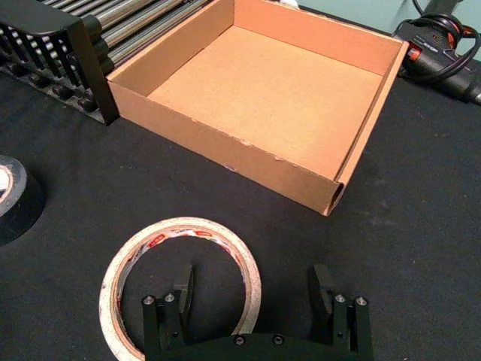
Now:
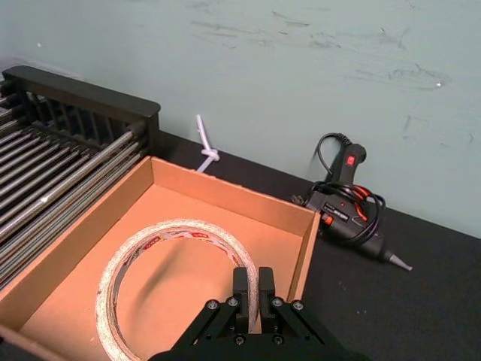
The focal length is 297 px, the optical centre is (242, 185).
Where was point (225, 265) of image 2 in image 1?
[305, 89]
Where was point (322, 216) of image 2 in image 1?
[409, 50]
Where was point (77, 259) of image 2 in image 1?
[172, 70]
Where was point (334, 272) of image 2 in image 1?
[414, 105]
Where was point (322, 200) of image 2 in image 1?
[412, 32]
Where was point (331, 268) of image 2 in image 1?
[411, 102]
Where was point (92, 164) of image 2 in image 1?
out of view
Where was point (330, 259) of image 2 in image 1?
[410, 95]
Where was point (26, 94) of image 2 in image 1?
out of view
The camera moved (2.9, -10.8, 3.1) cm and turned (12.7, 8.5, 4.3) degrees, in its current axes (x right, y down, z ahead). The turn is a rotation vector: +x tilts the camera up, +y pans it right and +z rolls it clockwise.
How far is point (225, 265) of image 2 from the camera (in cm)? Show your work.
Same point in image 1: (305, 89)
Lens distortion: small
Corrected for the turn = (305, 89) rotated by (-12.7, -8.5, -4.3) degrees = (254, 157)
Disparity in y = 157 − 265 = -108 px
Pixels from centre = 157 − 185 = -28 px
Depth = (focal length × move down − pixels from centre × move ahead) / disparity = (297 × (-10.8) − (-28) × 3.1) / (-108) = (-3207.6 − (-86.8)) / (-108) = -3120.8 / (-108) = 28.9 cm
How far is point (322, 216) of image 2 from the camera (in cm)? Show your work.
Same point in image 1: (409, 50)
Lens distortion: small
Corrected for the turn = (409, 50) rotated by (-12.7, -8.5, -4.3) degrees = (339, 120)
Disparity in y = 120 − 216 = -96 px
Pixels from centre = 120 − 185 = -65 px
Depth = (focal length × move down − pixels from centre × move ahead) / disparity = (297 × (-10.8) − (-65) × 3.1) / (-96) = (-3207.6 − (-201.5)) / (-96) = -3006.1 / (-96) = 31.3 cm
